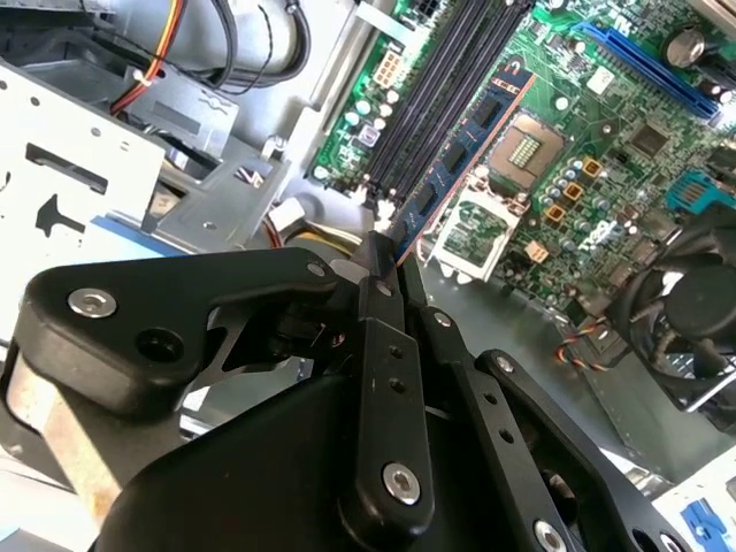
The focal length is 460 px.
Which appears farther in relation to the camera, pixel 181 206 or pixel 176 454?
pixel 181 206

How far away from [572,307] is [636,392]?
0.09 m

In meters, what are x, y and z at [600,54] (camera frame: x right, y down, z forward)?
(0.142, -0.134, 0.273)

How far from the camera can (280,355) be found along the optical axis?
0.357 ft

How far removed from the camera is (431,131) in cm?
29.2

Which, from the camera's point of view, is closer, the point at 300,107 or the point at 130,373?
the point at 130,373

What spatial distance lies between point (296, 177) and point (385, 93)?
0.09m

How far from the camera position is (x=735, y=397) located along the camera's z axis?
223 millimetres

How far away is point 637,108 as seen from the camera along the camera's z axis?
0.29m

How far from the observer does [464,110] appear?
0.29 m

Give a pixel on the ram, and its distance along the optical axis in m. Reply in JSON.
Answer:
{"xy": [460, 144], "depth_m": 0.137}

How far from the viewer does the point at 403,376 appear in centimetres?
8.5

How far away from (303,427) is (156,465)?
2.2 centimetres

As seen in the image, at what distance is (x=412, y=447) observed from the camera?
0.227 feet

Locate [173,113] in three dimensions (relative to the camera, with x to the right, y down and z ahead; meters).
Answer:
(-0.108, -0.090, 0.252)

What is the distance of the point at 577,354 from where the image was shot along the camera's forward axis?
316mm

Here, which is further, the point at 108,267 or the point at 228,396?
the point at 228,396

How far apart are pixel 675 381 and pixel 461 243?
0.16m
